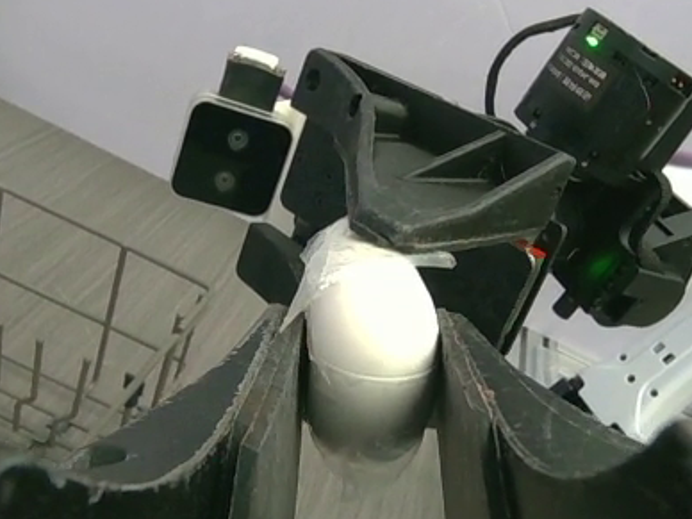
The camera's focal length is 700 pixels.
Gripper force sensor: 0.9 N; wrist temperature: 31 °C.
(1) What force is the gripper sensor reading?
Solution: The gripper force sensor reads 0.9 N.
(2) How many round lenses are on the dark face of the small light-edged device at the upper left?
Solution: There are two round lenses on it.
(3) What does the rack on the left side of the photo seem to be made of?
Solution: It seems to be made of metal wire.
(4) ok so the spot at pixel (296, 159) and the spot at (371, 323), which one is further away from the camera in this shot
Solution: spot at pixel (296, 159)
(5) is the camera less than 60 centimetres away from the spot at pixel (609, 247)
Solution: Yes.
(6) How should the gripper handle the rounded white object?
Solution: Hold it gently but securely, without squeezing hard, in case it is fragile or slips.
